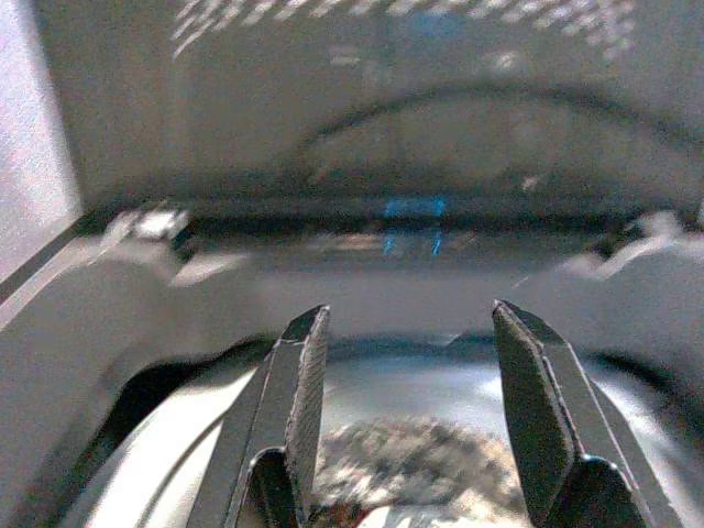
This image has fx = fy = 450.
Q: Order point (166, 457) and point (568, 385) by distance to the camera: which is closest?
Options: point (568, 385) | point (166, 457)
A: point (568, 385)
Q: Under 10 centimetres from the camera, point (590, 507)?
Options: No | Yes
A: Yes
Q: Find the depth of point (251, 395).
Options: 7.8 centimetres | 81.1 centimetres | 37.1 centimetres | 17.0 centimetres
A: 7.8 centimetres
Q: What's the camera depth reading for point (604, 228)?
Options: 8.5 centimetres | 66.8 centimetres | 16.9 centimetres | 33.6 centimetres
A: 33.6 centimetres
